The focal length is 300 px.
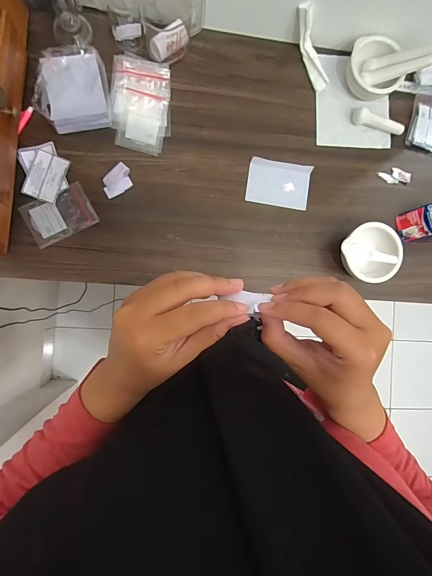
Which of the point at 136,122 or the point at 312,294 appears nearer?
the point at 312,294

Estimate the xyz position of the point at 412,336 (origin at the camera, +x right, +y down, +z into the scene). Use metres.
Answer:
(0.918, 0.227, 1.432)

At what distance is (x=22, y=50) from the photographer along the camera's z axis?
44.8 centimetres

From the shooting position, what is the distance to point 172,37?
470 mm

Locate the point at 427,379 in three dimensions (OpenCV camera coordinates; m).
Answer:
(0.999, 0.431, 1.442)

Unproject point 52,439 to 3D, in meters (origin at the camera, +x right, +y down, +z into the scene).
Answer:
(-0.133, 0.123, 0.244)

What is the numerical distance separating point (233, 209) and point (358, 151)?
0.26 metres

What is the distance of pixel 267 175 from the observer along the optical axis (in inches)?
21.05

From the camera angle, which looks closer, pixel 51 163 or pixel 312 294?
pixel 312 294

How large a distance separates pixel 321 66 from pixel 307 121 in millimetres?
94

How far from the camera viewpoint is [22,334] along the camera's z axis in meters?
0.89

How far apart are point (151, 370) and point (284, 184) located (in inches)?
17.59

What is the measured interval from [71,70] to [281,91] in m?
0.35

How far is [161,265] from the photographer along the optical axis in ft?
1.70

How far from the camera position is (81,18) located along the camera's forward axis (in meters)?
0.49

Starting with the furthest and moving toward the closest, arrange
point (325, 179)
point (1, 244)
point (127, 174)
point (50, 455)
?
point (325, 179) > point (127, 174) > point (1, 244) > point (50, 455)

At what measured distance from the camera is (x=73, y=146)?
1.617 feet

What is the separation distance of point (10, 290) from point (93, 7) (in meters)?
0.68

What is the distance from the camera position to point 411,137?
56.6 centimetres

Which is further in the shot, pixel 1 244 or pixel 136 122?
pixel 136 122

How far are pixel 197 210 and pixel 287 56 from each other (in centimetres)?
31.5

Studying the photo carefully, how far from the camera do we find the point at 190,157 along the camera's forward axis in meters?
0.52

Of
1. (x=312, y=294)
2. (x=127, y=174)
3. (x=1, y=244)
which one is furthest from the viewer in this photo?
(x=127, y=174)
